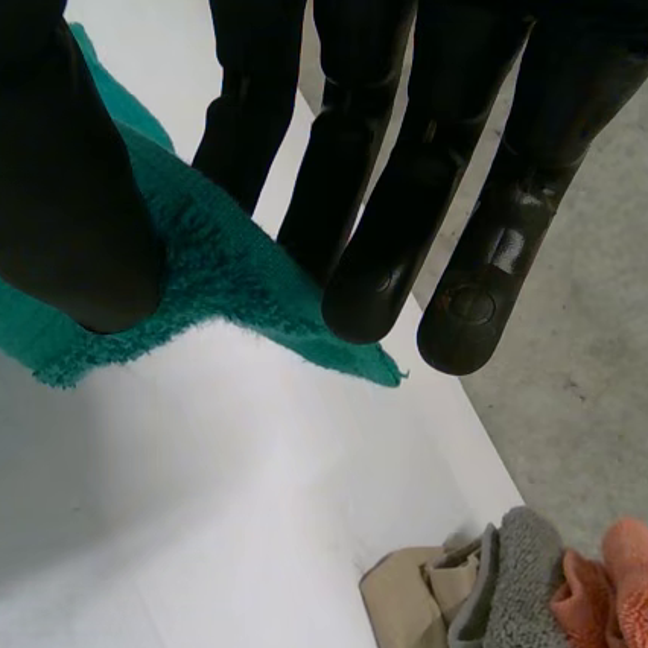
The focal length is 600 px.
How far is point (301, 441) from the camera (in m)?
0.379
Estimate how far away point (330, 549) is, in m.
0.350
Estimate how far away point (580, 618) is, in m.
0.280
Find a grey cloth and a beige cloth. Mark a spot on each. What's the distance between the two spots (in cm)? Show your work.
Grey cloth: at (469, 627), depth ≈ 32.1 cm
Beige cloth: at (408, 616), depth ≈ 34.0 cm
Gap across the image ≈ 2.9 cm
Depth gap = 34.0 - 32.1 = 1.9 cm
Distance = sqrt(gap across the image^2 + depth gap^2) = sqrt(2.9^2 + 1.9^2) = 3.5 cm
